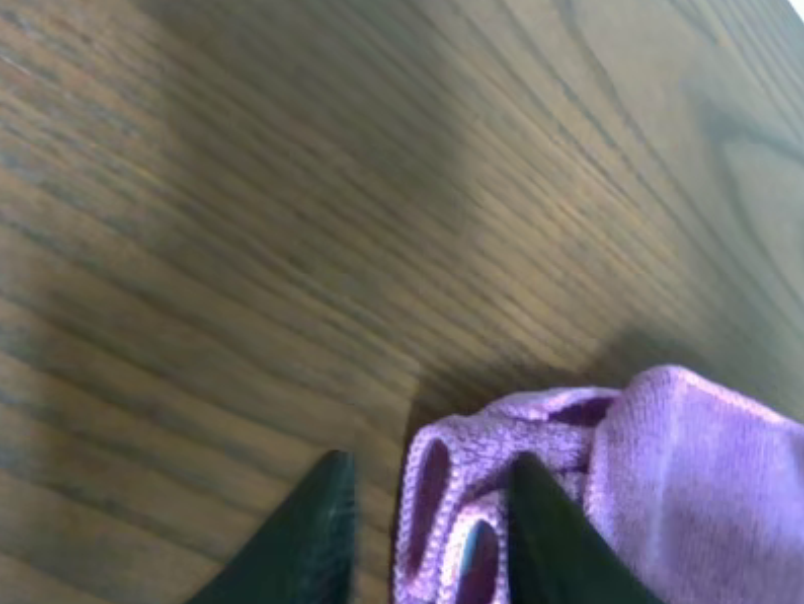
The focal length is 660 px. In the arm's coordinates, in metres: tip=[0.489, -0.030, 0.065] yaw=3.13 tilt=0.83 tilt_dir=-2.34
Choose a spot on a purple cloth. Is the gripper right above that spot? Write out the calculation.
Purple cloth: at (699, 479)
Spot straight below the gripper: (231, 421)
Offset right in the picture ≈ 0.128 m
Offset up in the picture ≈ -0.023 m
Picture right, in the arm's axes = (cos(yaw), sin(yaw)) = (cos(3.13), sin(3.13)) = (-1.000, 0.012)
Picture up, in the arm's axes = (-sin(yaw), cos(yaw)) = (-0.012, -1.000)
Move = offset right · picture right + offset up · picture up = 0.128 · (-1.000, 0.012) + (-0.023) · (-0.012, -1.000) = (-0.128, 0.025) m
Target = tip + move = (0.489, -0.030) + (-0.128, 0.025) = (0.361, -0.005) m
Distance to move = √((-0.128)² + 0.025²) = 0.130 m
Lined up (within 0.02 m)? 0.130 ≥ 0.02, so no
